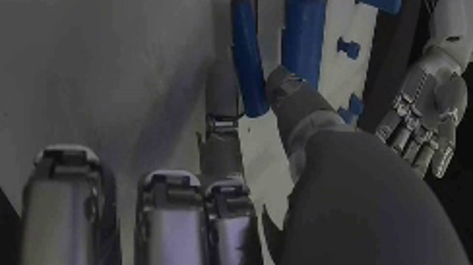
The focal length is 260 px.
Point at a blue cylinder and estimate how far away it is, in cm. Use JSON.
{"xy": [305, 10], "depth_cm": 14.1}
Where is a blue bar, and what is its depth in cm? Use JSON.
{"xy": [382, 0], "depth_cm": 21.4}
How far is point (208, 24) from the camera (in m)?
0.13
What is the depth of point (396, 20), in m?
0.40
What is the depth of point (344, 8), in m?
0.22
